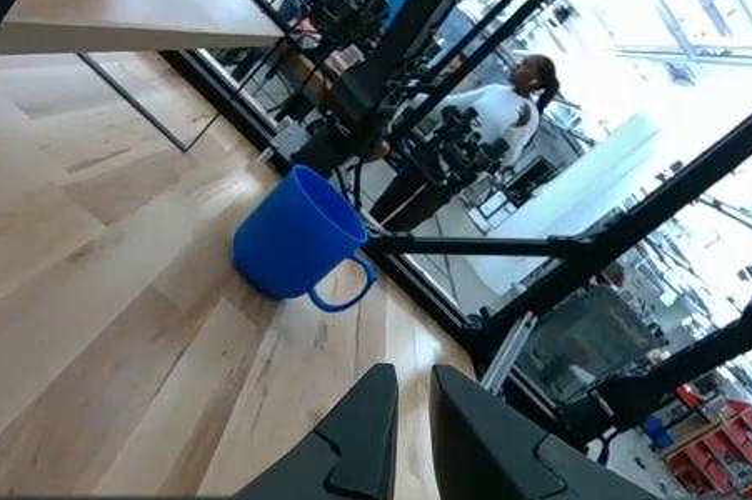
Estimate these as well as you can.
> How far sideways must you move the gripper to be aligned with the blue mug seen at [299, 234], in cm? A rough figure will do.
7cm left
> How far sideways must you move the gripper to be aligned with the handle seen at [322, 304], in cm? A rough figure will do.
6cm left
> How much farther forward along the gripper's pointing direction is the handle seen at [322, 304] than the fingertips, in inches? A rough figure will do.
around 14in
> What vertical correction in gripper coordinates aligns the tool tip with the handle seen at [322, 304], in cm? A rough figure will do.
12cm down
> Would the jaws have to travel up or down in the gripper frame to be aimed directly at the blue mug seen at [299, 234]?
down
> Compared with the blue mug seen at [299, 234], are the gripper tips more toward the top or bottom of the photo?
bottom
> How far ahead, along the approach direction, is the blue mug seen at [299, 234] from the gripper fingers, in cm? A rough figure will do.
around 33cm
